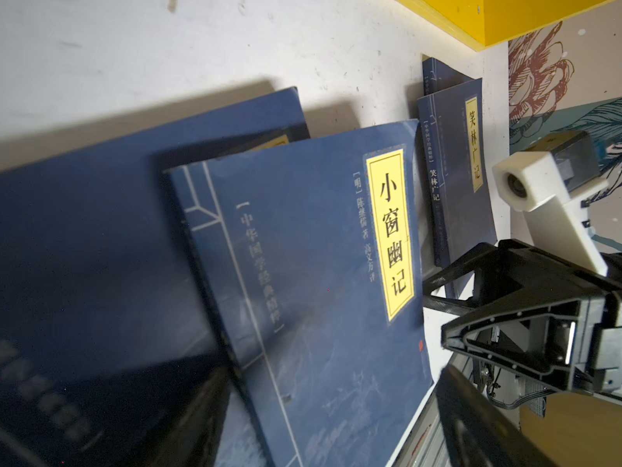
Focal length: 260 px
Query: The surface at (325, 283) and the surface at (344, 385): distance?
Result: about 2.2 inches
Query: The surface at (444, 255) and the surface at (546, 56): distance?
Result: about 23.4 inches
Query: The surface at (243, 173) and the surface at (427, 296): distance?
Result: about 7.4 inches
Query: Is the surface at (427, 296) at less than 10 inches from the camera? Answer yes or no.
Result: yes
Query: From the camera's point of view, is the surface at (444, 255) or the surface at (344, 385) farther away?
Result: the surface at (444, 255)
Query: Which one is less deep in the scene, the surface at (325, 283) or the surface at (90, 141)?
Result: the surface at (90, 141)
Query: Estimate how far from the lens the surface at (243, 173) is.
Result: about 3.6 inches
Query: Find the depth of the surface at (546, 56).
Result: about 20.2 inches
